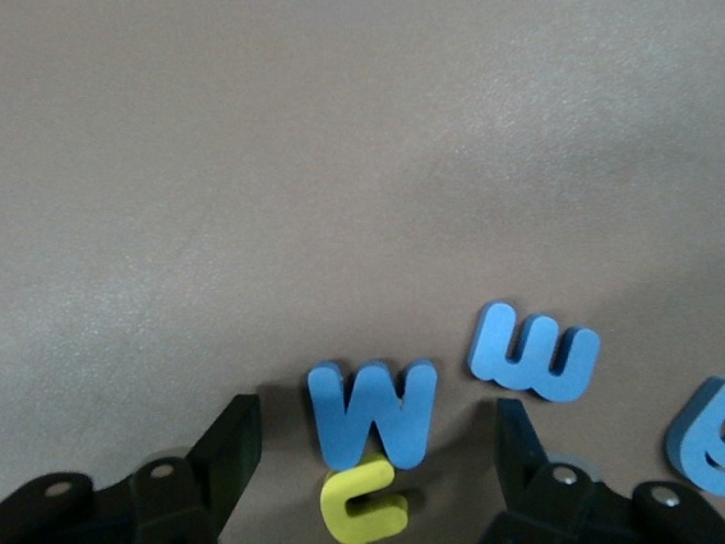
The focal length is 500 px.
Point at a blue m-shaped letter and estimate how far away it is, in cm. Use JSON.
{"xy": [535, 354], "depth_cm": 15.0}
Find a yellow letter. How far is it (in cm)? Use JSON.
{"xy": [336, 502], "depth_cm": 14.8}
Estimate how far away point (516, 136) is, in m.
0.16
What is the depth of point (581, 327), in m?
0.15
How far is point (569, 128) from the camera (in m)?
0.16
